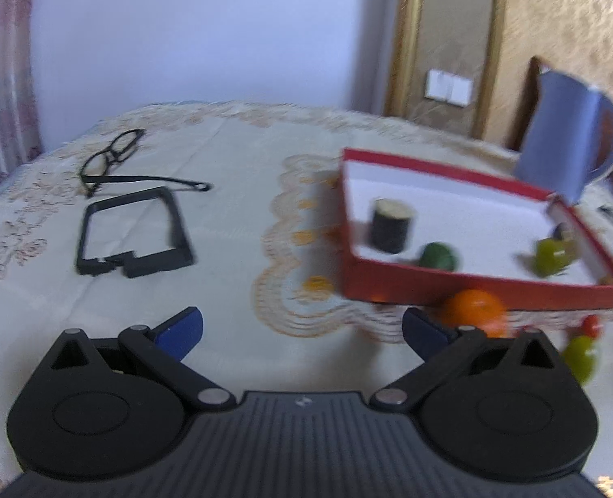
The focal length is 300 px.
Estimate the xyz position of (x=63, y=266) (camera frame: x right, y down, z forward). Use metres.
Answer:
(-0.181, 0.015, 0.172)

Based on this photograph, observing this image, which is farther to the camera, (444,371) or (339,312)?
(339,312)

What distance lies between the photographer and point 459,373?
0.070 m

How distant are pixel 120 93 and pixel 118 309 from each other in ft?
2.975

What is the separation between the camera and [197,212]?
24.7 centimetres

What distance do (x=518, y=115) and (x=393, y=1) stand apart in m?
0.668

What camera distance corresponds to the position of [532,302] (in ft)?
0.577

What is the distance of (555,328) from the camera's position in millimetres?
171

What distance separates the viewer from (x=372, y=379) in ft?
0.465

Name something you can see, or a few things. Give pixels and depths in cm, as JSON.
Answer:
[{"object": "red tray", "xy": [406, 282], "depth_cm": 16.8}, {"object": "dark cylinder", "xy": [391, 231], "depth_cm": 21.0}]

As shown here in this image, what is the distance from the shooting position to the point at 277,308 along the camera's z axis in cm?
17.5

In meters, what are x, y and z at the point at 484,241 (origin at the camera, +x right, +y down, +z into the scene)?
(0.168, -0.005, 0.251)

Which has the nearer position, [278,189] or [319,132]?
[278,189]

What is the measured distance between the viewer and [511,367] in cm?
6.3

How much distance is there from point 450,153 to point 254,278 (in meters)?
0.442

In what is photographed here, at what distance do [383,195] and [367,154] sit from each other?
0.050 meters

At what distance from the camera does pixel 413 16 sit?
0.626m

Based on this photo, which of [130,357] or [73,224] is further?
[73,224]
